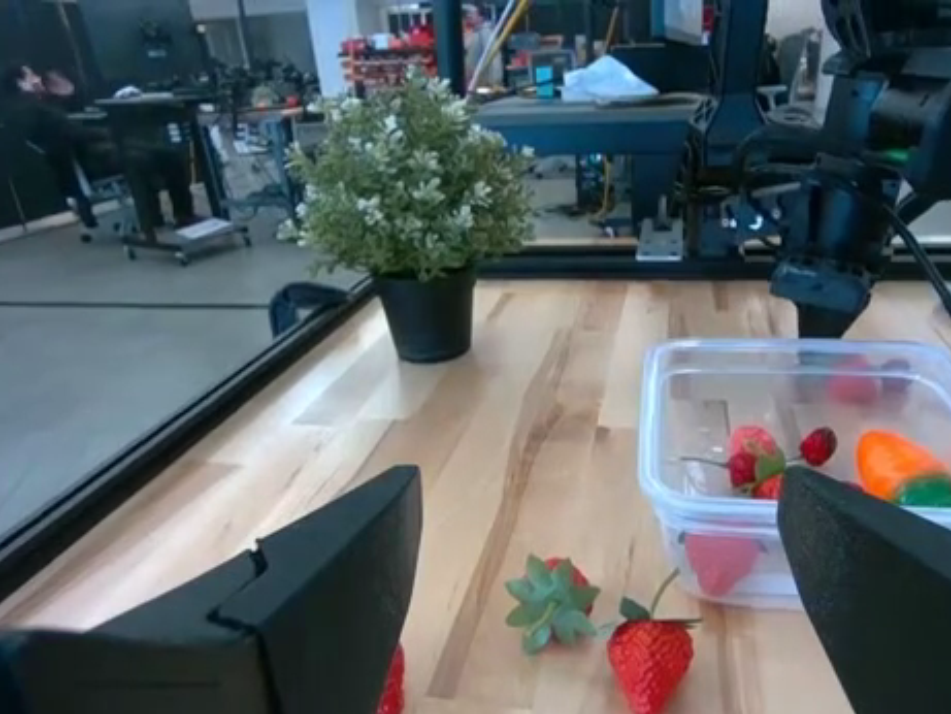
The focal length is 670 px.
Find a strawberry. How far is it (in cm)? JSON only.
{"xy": [551, 591], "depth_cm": 28.5}
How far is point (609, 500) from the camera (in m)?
0.378
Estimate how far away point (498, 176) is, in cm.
47.8
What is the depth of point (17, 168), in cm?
347.3
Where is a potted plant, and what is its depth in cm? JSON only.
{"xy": [415, 209], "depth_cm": 46.6}
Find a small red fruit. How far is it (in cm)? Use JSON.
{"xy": [723, 556], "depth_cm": 27.9}
